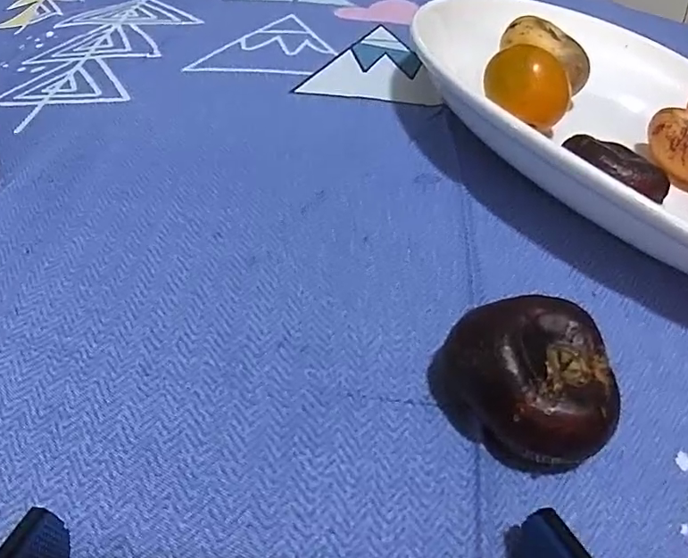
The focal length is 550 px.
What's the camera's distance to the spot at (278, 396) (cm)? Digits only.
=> 13.3
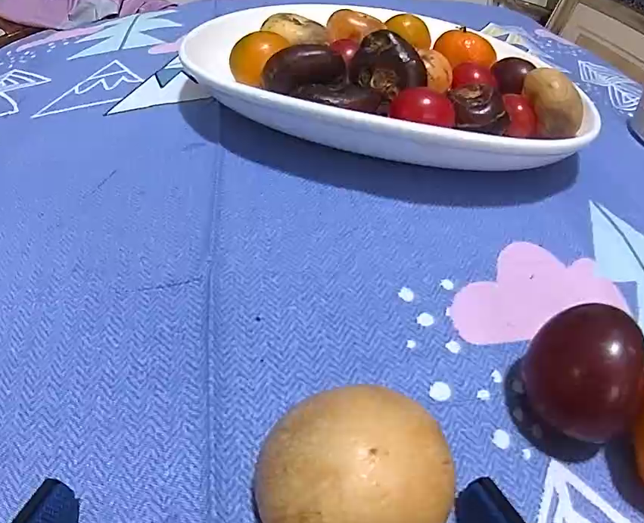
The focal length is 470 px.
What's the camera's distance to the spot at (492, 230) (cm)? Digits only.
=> 19.4
